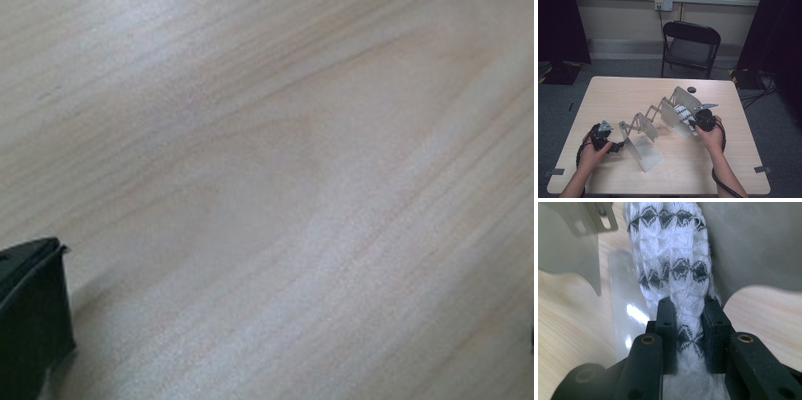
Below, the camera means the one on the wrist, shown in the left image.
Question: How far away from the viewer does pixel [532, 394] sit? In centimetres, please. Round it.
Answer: Close to 10 centimetres.

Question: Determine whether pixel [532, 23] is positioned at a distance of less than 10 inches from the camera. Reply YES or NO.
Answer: YES

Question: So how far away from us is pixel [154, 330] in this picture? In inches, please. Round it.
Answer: That's 4 inches.

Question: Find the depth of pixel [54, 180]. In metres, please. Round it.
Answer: Roughly 0.12 metres.

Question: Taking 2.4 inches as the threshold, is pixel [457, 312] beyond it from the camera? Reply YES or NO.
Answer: YES

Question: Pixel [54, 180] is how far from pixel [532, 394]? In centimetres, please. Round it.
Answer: Straight line: 12 centimetres.

